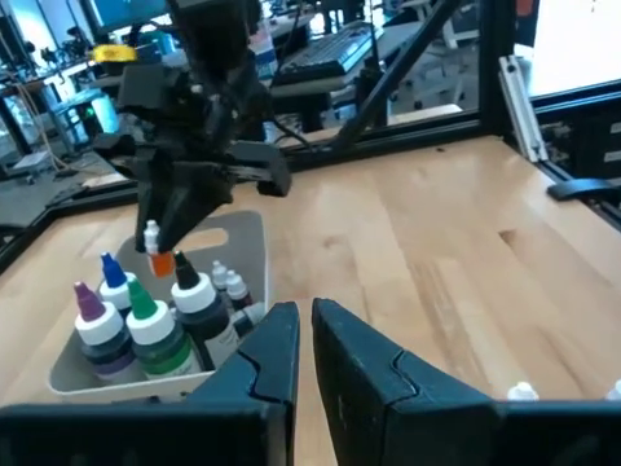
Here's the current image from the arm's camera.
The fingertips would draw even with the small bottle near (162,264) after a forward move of 0.221 meters.
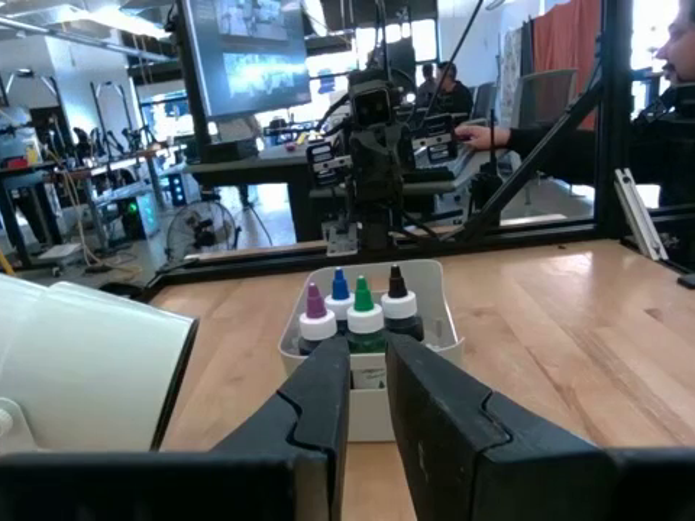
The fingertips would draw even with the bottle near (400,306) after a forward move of 0.236 meters.
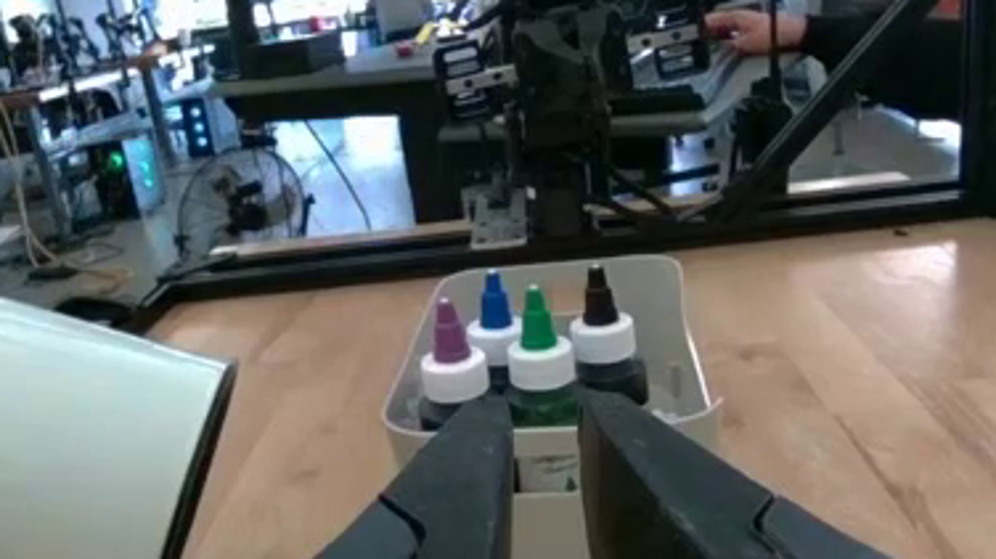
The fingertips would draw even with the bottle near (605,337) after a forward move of 0.239 meters.
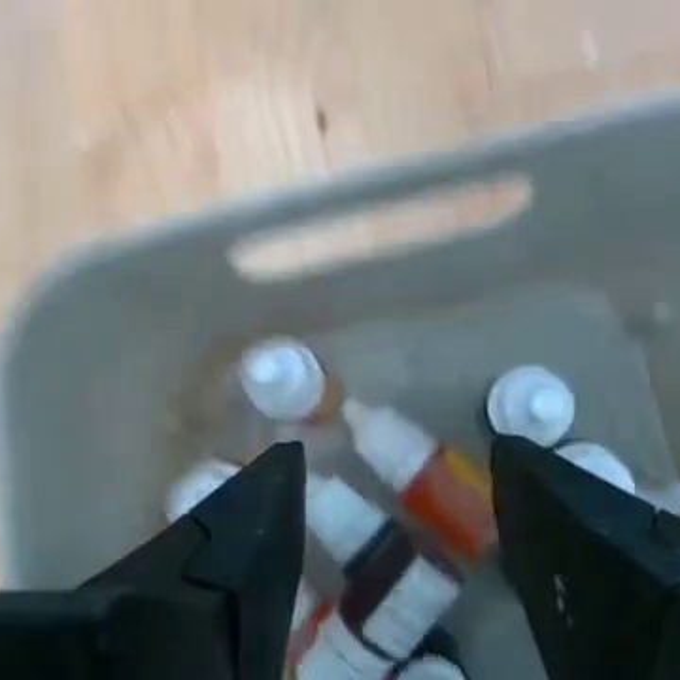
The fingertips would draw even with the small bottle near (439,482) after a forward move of 0.030 meters.
